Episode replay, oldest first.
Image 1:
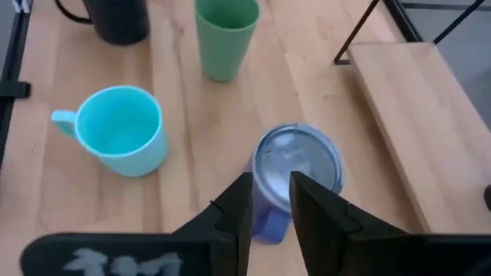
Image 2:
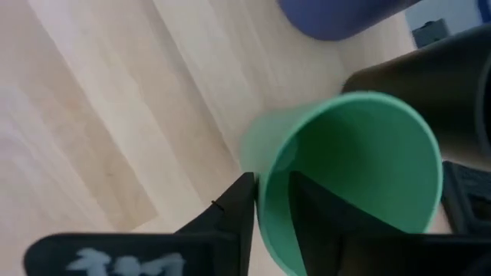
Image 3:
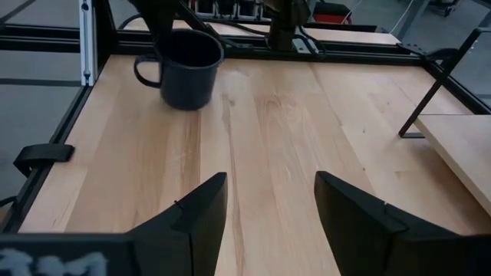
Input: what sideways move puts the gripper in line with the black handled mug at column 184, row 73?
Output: left by 9.8cm
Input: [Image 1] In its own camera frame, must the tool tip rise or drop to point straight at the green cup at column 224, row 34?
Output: up
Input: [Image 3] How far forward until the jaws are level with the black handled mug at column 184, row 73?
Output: 26.0cm
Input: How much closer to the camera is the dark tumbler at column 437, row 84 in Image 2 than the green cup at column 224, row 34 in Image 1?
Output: 18.6cm
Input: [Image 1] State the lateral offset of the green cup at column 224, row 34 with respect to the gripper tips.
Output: left by 3.8cm
